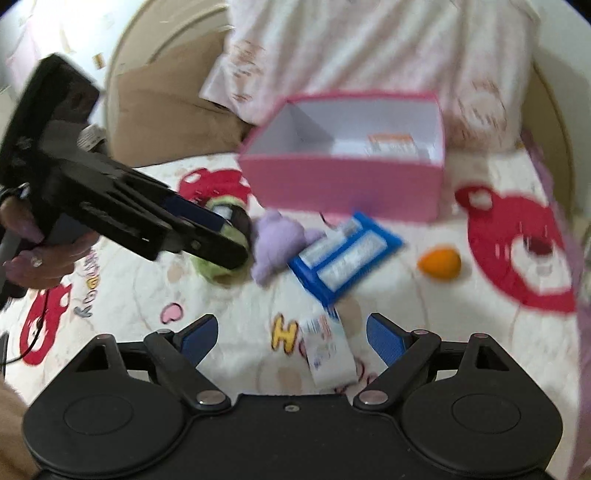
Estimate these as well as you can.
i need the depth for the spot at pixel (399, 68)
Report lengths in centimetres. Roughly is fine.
36 cm.
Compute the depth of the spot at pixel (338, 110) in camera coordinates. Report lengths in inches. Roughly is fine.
17 in.
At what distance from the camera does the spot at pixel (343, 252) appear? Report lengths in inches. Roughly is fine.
13 in.
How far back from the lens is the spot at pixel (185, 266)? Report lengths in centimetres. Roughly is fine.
42 cm.
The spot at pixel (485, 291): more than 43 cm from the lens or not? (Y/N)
N.
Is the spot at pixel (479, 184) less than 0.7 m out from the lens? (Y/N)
Y.
